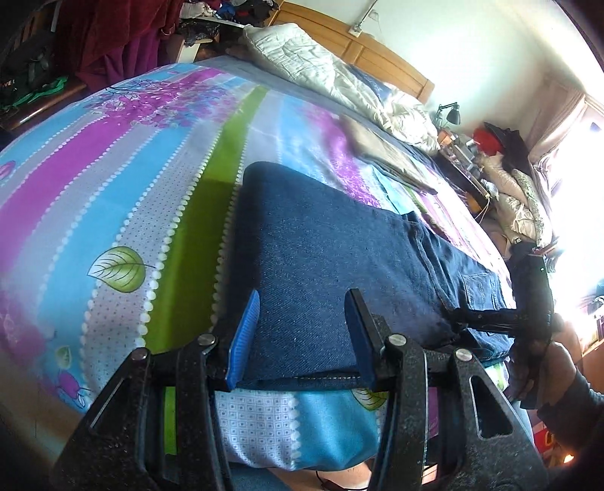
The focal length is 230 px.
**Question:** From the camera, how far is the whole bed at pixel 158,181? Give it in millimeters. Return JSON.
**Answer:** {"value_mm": 186}

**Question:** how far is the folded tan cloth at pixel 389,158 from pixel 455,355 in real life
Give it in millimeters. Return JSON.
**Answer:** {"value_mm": 545}

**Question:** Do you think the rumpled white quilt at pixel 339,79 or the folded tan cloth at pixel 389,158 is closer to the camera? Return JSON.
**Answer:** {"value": "folded tan cloth"}

